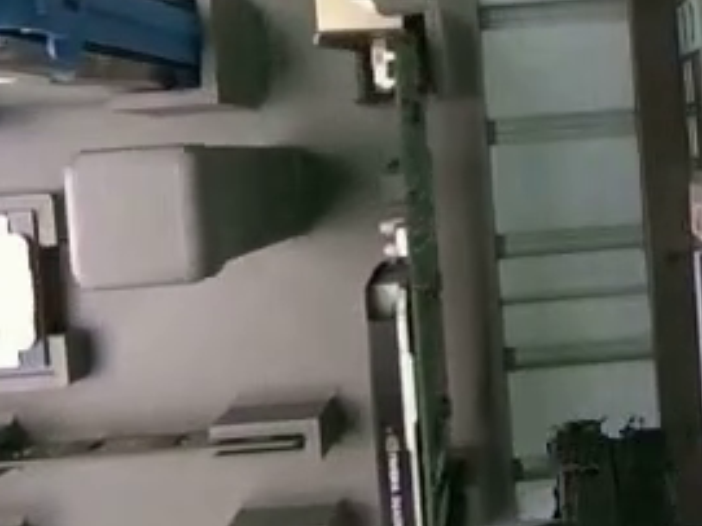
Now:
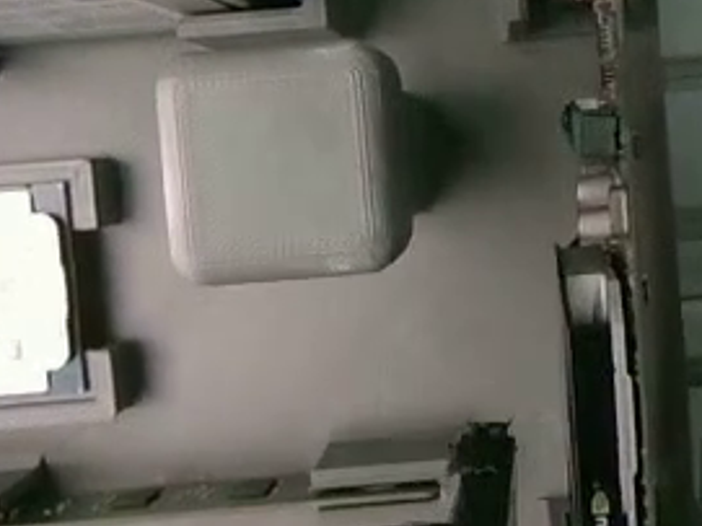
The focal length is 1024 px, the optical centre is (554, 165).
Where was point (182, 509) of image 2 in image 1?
[116, 454]
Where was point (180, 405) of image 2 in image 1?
[117, 376]
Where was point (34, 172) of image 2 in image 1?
[10, 203]
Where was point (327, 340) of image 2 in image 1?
[230, 330]
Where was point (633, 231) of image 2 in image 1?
[419, 254]
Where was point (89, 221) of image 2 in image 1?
[50, 239]
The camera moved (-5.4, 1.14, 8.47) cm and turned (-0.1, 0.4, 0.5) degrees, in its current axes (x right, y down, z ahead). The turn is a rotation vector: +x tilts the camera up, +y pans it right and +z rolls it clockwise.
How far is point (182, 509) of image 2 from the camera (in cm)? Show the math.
In image 1: (116, 454)
Lens distortion: small
Corrected for the turn = (116, 454) rotated by (0.1, -0.4, -0.5) degrees = (110, 457)
Parallax in x = 110 - 182 = -72 px
Pixels from centre = 110 - 554 = -444 px
Depth = (focal length * move right - pixels from centre * move ahead) / parallax = (1024 * (-5.4) - (-444) * 8.47) / (-72) = (-5529.6 - (-3760.68)) / (-72) = -1768.92 / (-72) = 24.6 cm
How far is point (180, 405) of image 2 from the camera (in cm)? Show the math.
In image 1: (117, 376)
Lens distortion: small
Corrected for the turn = (117, 376) rotated by (0.1, -0.4, -0.5) degrees = (111, 379)
Parallax in x = 111 - 180 = -69 px
Pixels from centre = 111 - 554 = -443 px
Depth = (focal length * move right - pixels from centre * move ahead) / parallax = (1024 * (-5.4) - (-443) * 8.47) / (-69) = (-5529.6 - (-3752.21)) / (-69) = -1777.39 / (-69) = 25.8 cm
